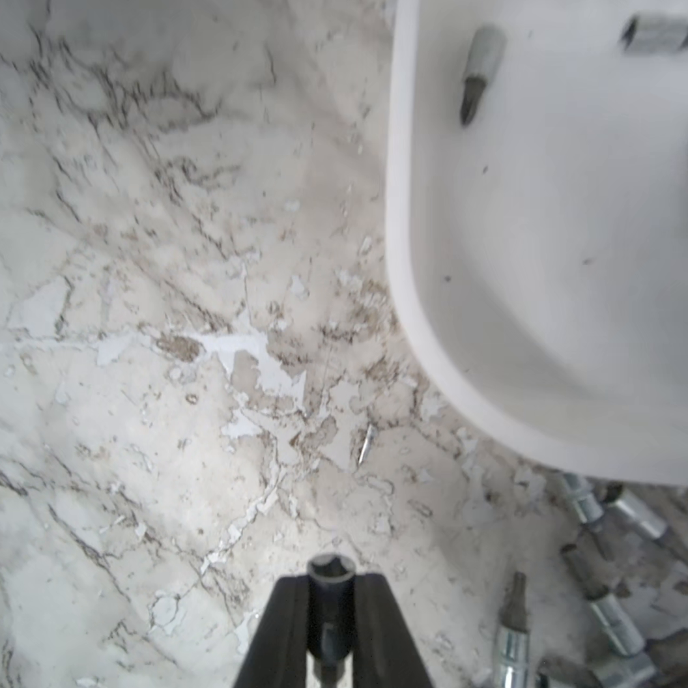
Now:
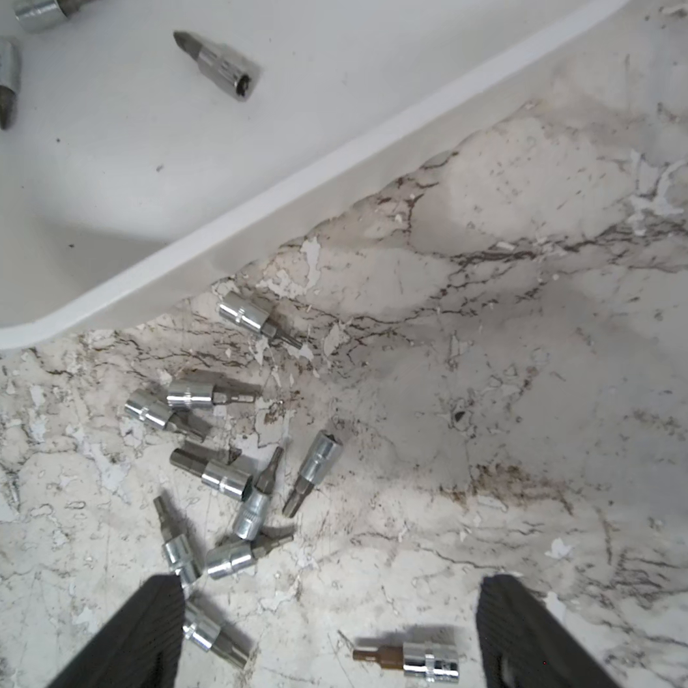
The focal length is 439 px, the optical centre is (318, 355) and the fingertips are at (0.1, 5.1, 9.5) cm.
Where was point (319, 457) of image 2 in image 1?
out of view
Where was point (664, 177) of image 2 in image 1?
out of view
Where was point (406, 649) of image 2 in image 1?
out of view
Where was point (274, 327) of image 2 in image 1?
out of view
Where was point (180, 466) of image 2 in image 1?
[576, 568]
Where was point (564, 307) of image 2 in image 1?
out of view
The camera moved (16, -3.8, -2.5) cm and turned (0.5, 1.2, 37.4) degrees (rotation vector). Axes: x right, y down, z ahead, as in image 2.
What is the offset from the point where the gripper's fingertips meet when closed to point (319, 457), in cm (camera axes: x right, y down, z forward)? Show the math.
In image 1: out of view, so can't triangulate
Estimated depth ≈ 16.4 cm
Right of the camera ≈ 0.0 cm
Down from the camera ≈ 3.5 cm
Offset = (right, down, depth) - fingertips = (0.0, 3.5, 16.4) - (0.1, 5.1, 9.5) = (-0.1, -1.6, 6.9) cm
Between the fingers? no
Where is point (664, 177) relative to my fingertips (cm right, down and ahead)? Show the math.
In image 1: out of view, so can't triangulate
Estimated depth ≈ 16.1 cm
Right of the camera ≈ 12.7 cm
Down from the camera ≈ -6.1 cm
Offset = (right, down, depth) - fingertips = (12.7, -6.1, 16.1) - (0.1, 5.1, 9.5) = (12.6, -11.2, 6.6) cm
Between the fingers? no
